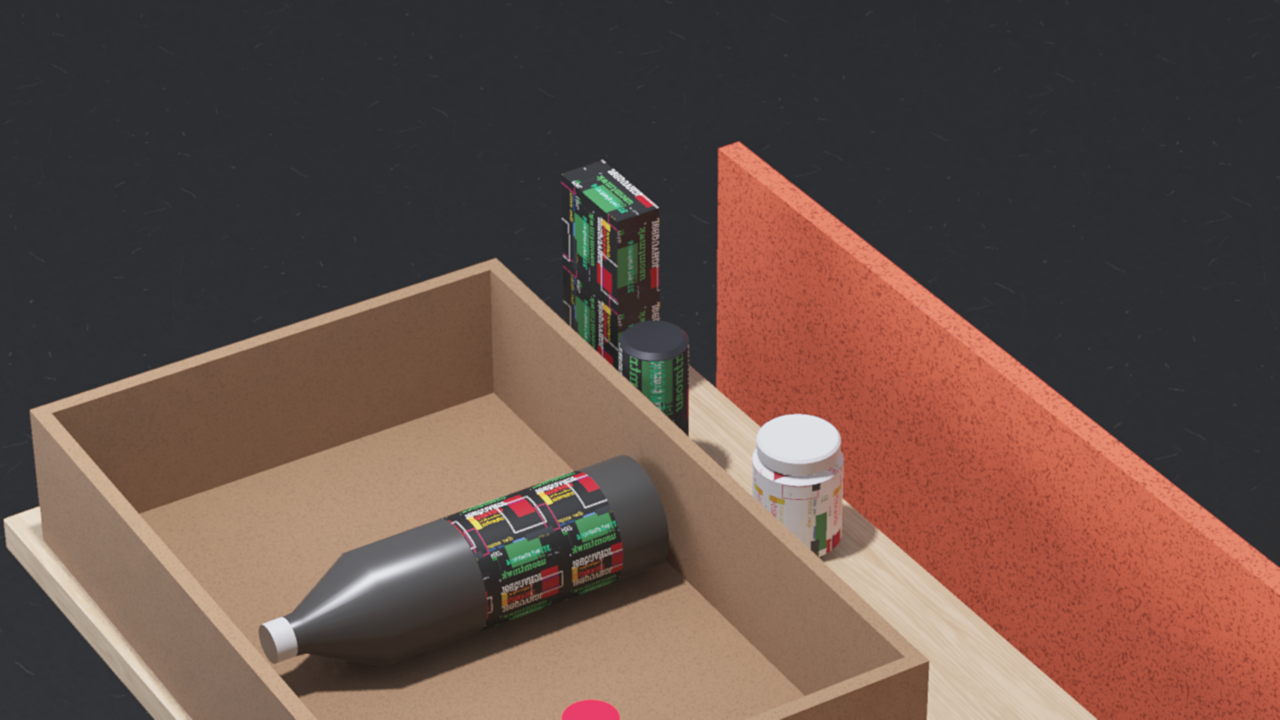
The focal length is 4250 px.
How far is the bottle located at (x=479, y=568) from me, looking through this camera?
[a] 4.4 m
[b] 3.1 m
b
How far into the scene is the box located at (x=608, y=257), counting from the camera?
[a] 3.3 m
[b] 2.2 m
a
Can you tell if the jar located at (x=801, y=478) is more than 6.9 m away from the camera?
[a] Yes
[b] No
b
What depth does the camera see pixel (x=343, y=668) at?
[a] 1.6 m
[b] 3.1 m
b
